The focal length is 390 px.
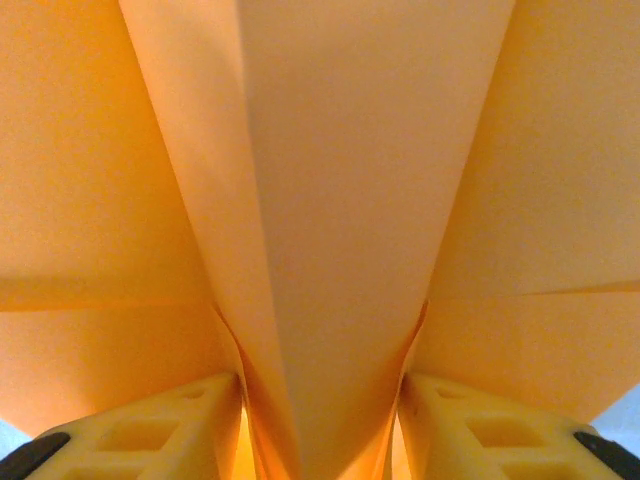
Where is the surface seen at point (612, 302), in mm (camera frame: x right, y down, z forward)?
(68, 13, 90)

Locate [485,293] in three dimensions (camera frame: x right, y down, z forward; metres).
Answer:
(0.037, 0.011, 0.088)

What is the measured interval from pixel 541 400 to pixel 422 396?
0.04 metres

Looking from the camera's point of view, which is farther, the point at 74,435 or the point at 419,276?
the point at 419,276

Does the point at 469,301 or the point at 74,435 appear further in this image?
the point at 469,301

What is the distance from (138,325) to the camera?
0.09 meters

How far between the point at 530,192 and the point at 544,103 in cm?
1.8

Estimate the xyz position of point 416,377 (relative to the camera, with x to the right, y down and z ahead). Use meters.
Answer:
(0.021, 0.029, 0.086)

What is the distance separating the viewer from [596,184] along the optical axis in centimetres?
8.3

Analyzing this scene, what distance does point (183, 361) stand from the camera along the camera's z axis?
9.3 cm

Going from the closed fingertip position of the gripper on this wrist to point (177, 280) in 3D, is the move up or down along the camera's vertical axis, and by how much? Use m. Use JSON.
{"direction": "up", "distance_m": 0.027}

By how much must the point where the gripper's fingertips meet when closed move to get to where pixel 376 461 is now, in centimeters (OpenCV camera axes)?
(1.3, 1.9, 0.4)

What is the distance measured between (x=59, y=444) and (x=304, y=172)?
0.06 m

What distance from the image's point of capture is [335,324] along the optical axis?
0.273 ft

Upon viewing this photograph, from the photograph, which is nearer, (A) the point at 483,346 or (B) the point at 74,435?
(B) the point at 74,435

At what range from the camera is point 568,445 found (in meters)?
0.06

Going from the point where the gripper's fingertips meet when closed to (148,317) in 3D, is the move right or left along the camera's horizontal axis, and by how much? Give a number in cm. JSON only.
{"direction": "left", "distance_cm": 4.0}

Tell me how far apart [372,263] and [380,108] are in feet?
0.10

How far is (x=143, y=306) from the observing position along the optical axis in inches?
3.45

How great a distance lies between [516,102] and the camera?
3.11 inches

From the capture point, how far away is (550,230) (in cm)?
8.5

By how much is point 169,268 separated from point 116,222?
0.047ft

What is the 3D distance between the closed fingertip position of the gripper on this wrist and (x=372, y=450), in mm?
19

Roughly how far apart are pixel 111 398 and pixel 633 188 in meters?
0.13

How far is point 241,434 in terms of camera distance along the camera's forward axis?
0.09 meters
